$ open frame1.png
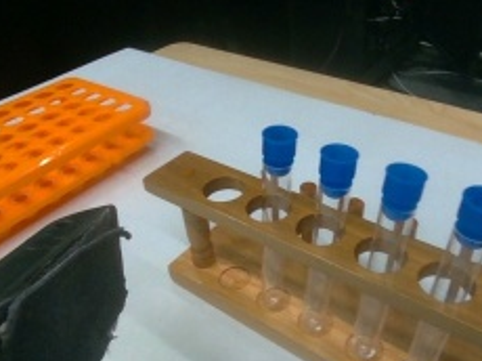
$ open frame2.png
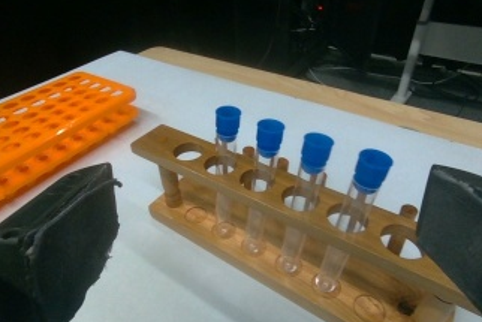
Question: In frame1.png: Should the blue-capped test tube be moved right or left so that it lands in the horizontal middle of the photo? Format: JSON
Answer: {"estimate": "left"}

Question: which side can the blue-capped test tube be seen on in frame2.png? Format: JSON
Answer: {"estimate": "right"}

